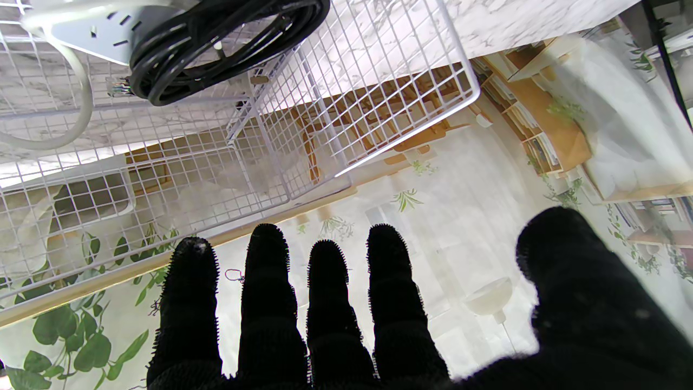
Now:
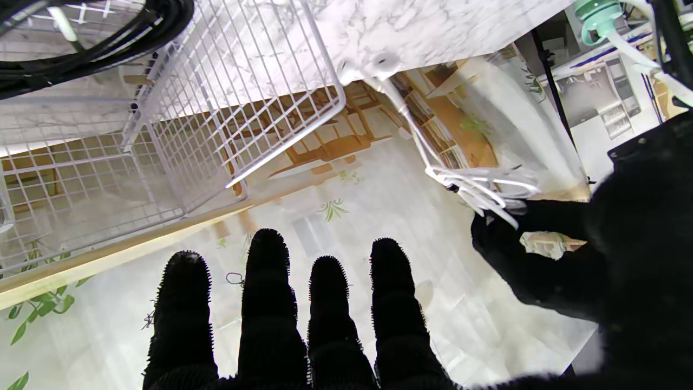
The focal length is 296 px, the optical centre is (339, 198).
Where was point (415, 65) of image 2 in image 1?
[502, 47]
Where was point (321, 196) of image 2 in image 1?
[395, 186]
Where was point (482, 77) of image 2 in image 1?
[575, 55]
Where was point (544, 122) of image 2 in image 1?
[654, 104]
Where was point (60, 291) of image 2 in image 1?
hidden
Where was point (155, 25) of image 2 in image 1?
[285, 30]
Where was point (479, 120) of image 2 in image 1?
[570, 104]
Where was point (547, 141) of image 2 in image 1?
[657, 126]
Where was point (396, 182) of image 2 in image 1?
[472, 173]
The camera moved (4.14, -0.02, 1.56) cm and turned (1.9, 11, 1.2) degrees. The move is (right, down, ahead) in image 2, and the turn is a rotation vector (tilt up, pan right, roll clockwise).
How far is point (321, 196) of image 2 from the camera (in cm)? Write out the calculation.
In image 1: (395, 186)
Lens distortion: small
Corrected for the turn = (395, 186) rotated by (-1.9, -11, -1.2) degrees = (337, 195)
Disparity in x = 337 − 321 = 16 px
Pixels from centre = 337 − 339 = -2 px
Depth = (focal length × move right − pixels from centre × move ahead) / disparity = (296 × 4.14 − (-2) × 1.56) / 16 = (1225.44 − (-3.12)) / 16 = 1228.56 / 16 = 76.8 cm
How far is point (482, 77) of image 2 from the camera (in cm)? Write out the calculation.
In image 1: (575, 55)
Lens distortion: small
Corrected for the turn = (575, 55) rotated by (-1.9, -11, -1.2) degrees = (489, 79)
Disparity in x = 489 − 482 = 7 px, too small to triangulate
Depth ≈ 121.7 cm
